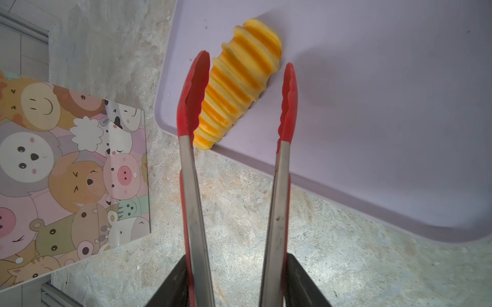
Moving the lilac tray at (373, 106) over to the paper bag at (67, 173) requires a horizontal shift in the frame to the left.
The lilac tray at (373, 106) lies, in relation to the striped loaf at (239, 85), on the right side of it in the image.
Toward the striped loaf at (239, 85), the paper bag at (67, 173) must move in the image in this vertical direction: up.
Vertical direction in the photo, the lilac tray at (373, 106) to the paper bag at (67, 173): down.
